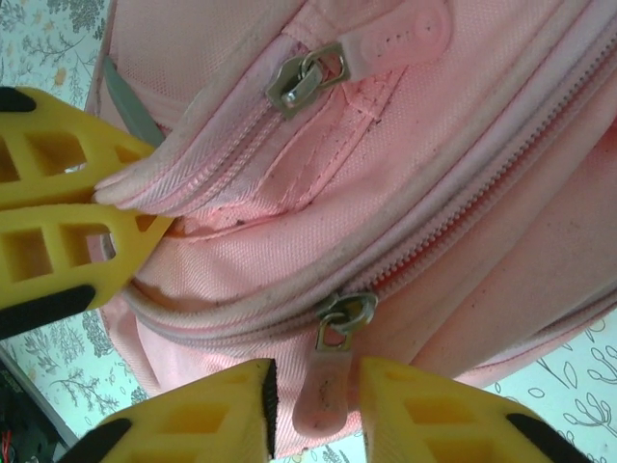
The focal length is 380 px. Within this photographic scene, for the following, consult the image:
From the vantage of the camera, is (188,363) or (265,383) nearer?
(265,383)

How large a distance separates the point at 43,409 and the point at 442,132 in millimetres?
478

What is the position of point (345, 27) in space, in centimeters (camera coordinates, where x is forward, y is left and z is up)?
(7.8, -0.7, 4.2)

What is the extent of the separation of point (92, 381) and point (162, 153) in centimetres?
35.5

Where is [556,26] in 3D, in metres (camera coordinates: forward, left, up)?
(0.069, -0.045, 0.038)

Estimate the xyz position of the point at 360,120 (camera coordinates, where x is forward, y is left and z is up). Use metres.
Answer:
(0.086, -0.011, 0.025)

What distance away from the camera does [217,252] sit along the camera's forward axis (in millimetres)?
98

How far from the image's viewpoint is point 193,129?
0.076m

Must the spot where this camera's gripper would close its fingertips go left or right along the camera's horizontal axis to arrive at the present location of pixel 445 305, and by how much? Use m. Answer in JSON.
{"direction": "right", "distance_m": 0.032}

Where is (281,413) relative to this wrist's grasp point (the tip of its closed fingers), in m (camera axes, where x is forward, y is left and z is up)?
(0.003, 0.009, -0.011)

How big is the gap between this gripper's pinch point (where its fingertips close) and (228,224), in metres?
0.044

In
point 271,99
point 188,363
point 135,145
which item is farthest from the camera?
point 188,363

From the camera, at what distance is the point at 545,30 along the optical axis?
6.9cm

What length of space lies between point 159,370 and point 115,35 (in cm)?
11.8

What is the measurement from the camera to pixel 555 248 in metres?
0.098

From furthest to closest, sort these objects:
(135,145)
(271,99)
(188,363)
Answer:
(188,363) > (135,145) > (271,99)

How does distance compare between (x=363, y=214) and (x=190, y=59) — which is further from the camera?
(x=190, y=59)

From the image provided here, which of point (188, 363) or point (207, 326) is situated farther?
point (188, 363)

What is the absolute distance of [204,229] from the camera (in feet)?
0.331

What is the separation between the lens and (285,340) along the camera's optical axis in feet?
0.293

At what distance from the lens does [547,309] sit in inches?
3.90

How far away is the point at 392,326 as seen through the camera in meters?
0.091

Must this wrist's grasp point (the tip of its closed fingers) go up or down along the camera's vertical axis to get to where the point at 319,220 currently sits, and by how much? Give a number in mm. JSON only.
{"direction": "up", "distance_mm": 38}

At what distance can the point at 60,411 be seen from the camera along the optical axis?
0.371m

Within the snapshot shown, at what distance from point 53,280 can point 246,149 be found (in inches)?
2.00
